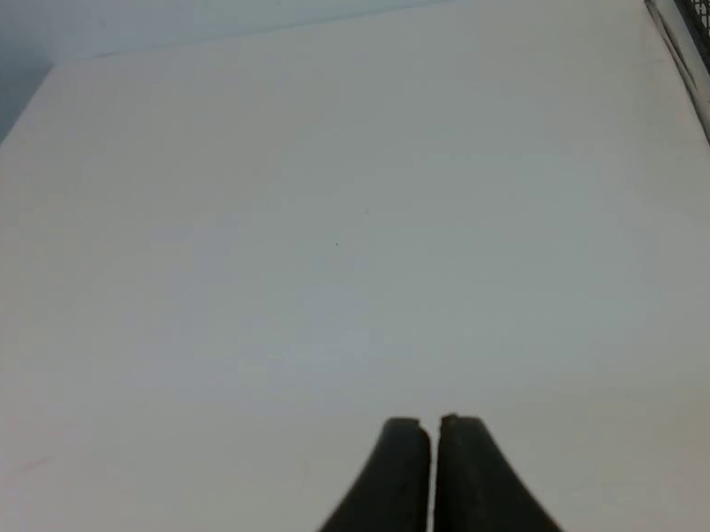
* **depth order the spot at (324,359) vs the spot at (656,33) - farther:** The spot at (656,33).
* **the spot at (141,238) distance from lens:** 46.0 centimetres.
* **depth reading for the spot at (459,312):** 36.1 centimetres.
